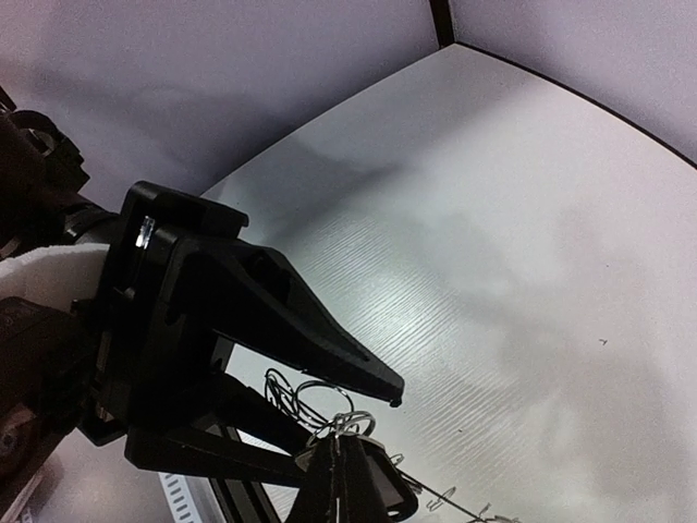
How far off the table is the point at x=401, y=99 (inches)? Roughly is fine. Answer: 0 inches
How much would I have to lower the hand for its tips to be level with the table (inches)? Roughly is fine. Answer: 10 inches
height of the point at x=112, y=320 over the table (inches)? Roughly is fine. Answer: 12 inches
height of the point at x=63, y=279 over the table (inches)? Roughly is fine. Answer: 13 inches
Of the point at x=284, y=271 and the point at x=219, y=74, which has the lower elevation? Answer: the point at x=219, y=74
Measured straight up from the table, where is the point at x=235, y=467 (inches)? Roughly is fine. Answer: 10 inches
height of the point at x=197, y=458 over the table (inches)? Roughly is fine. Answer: 10 inches
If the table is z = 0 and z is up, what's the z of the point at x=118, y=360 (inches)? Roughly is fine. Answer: 11 inches
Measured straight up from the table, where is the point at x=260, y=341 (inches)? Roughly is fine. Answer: 11 inches
